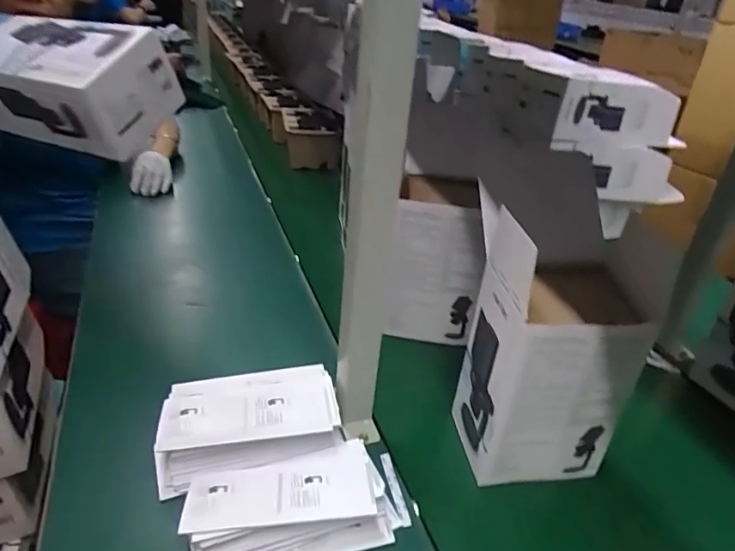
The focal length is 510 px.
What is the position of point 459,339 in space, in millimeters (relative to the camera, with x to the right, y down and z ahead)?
(143, 98, 777)

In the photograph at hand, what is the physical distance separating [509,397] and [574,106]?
667mm

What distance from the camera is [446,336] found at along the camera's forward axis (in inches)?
30.67

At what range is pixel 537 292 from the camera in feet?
1.86

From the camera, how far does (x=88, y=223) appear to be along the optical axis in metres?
1.15

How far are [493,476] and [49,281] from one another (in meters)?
1.04

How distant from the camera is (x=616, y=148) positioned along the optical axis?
101.4cm

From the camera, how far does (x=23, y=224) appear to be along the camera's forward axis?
1.13 m

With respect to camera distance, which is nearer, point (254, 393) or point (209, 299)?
point (254, 393)

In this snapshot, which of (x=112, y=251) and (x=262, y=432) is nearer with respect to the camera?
(x=262, y=432)

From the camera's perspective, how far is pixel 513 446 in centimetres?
54.5

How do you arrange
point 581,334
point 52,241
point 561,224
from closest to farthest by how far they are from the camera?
point 581,334 < point 561,224 < point 52,241

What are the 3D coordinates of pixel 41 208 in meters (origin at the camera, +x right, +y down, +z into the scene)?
(-0.695, -0.142, 1.138)

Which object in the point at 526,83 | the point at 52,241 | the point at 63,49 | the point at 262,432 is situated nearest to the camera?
the point at 262,432

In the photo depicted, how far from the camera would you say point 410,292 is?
74.6 centimetres

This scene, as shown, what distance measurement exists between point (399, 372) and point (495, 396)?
1.017ft

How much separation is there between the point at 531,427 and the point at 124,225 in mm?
985

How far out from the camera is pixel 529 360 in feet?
1.58

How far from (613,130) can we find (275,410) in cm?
85.1

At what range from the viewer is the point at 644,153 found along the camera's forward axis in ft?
3.37

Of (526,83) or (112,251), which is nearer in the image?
(526,83)

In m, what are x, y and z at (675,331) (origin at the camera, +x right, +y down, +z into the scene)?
(0.500, 0.091, 0.801)

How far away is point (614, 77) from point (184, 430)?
97.0cm
